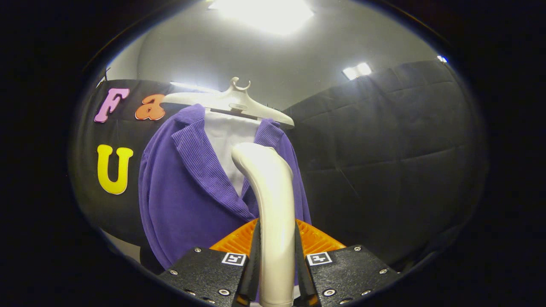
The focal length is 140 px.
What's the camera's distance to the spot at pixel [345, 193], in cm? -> 59.9 centimetres
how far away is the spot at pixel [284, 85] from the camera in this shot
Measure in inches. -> 90.2 inches
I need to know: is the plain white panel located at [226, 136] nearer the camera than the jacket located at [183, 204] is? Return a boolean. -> false
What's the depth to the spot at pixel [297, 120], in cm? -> 95.6 centimetres
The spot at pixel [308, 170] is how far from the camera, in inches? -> 31.0 inches
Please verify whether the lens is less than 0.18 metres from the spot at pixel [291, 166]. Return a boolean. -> false
